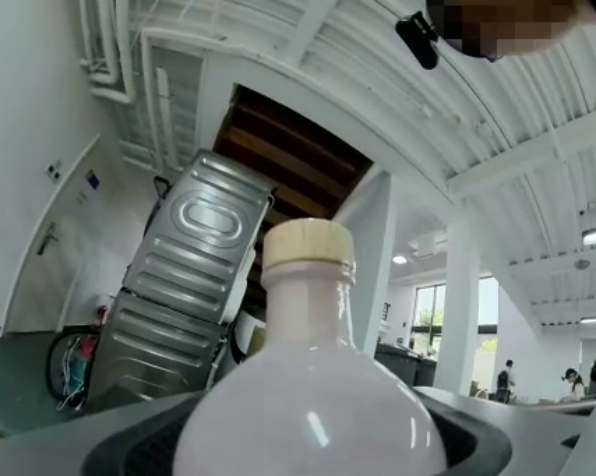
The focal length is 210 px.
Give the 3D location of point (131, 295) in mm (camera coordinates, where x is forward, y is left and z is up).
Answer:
(752, 713, -208)

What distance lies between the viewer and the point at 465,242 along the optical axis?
162.0 cm

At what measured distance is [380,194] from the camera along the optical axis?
1696mm

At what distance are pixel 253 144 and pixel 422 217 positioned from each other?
225.5cm

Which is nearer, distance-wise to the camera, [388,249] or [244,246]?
[244,246]

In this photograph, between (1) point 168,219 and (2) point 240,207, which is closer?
(1) point 168,219

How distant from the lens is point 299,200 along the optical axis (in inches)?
80.30

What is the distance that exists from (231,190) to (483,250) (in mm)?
2643

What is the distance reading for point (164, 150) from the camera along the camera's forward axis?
7.059 ft

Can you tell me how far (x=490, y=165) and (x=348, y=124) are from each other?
1.209 meters

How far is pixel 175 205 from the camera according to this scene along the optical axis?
0.953 meters

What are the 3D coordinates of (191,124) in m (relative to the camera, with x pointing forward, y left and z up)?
(2.040, 1.079, 1.205)

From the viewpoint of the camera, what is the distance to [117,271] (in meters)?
2.191

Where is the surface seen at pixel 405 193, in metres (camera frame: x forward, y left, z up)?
(1.796, -0.949, 0.431)

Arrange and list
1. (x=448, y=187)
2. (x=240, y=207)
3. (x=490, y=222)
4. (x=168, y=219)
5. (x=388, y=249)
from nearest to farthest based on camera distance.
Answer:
(x=168, y=219) < (x=240, y=207) < (x=388, y=249) < (x=448, y=187) < (x=490, y=222)

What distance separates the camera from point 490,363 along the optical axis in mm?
3553

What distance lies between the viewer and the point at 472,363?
44.99 inches

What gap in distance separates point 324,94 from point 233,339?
1.896 metres

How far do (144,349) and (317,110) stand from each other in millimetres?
1716

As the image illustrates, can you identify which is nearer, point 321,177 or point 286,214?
point 321,177

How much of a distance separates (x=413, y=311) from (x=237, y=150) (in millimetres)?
4976

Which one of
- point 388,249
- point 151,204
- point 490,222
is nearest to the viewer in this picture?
point 388,249

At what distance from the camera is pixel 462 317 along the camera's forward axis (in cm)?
131.2
